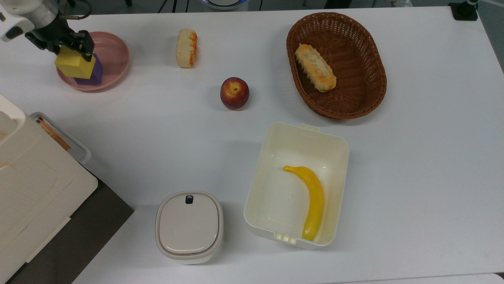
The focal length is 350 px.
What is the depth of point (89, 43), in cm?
81.4
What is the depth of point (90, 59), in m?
0.882
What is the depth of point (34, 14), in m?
0.674
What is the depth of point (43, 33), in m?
0.733
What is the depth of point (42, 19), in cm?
69.5
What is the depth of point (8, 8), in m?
0.652
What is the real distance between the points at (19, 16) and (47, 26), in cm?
5.8
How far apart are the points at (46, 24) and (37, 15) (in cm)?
3.0
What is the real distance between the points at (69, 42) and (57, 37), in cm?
4.6
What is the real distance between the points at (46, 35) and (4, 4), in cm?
10.1
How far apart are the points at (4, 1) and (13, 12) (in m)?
0.028
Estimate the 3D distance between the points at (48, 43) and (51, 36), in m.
0.075
